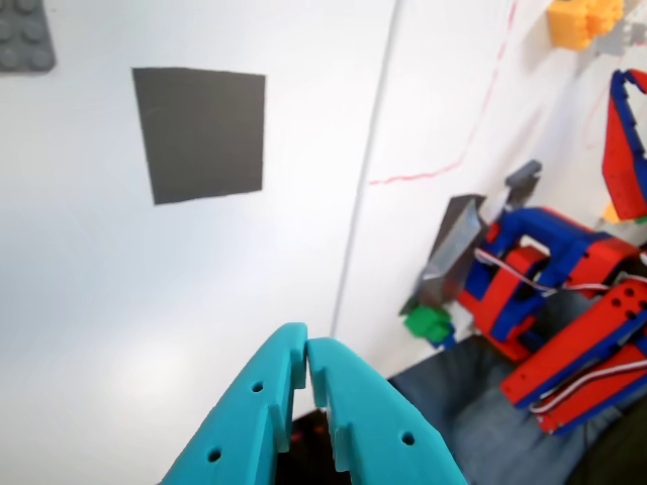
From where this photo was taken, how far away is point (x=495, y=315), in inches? 12.0 in from the camera.
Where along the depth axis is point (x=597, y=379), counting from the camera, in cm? That's 24.7 cm.
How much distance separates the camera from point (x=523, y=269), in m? I'd say 0.277 m.
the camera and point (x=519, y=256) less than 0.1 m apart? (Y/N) N.
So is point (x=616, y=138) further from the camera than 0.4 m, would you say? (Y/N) N.
